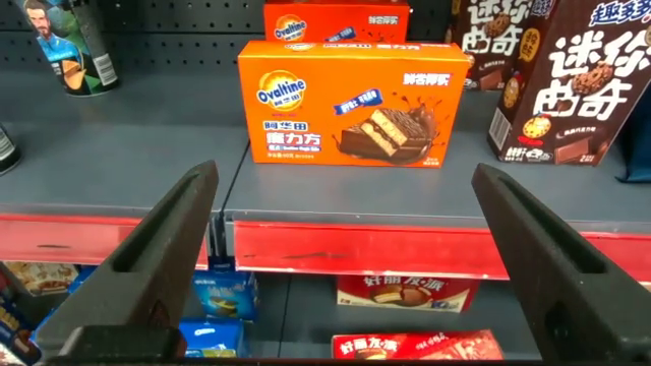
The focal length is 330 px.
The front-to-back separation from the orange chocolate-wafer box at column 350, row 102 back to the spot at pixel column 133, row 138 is 0.082 m.
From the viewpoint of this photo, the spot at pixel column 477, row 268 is 0.252 m away.
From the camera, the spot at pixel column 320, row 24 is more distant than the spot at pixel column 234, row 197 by 0.124 m.
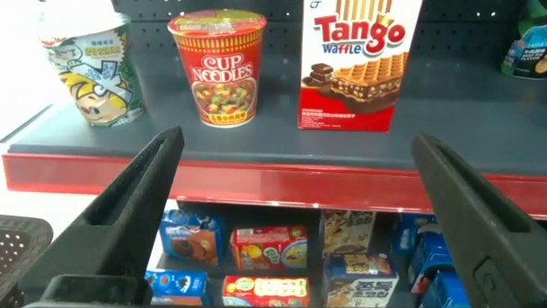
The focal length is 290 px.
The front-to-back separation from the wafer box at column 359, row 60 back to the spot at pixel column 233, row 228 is 0.365 m.
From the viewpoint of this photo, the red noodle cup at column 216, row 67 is 0.275 m away.
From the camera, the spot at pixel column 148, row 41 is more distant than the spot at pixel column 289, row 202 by 0.241 m.
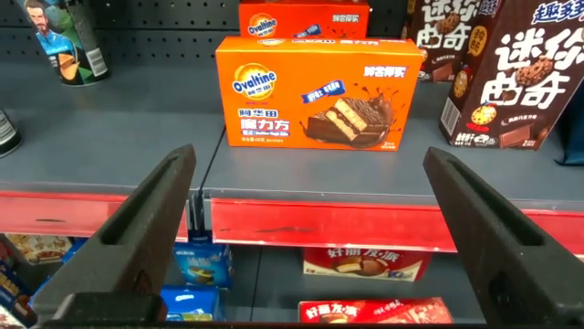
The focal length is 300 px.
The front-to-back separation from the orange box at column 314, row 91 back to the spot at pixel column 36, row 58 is 0.236 m.
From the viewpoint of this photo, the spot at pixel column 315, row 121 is 0.275 m away.
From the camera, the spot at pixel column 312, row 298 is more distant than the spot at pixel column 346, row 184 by 0.335 m.
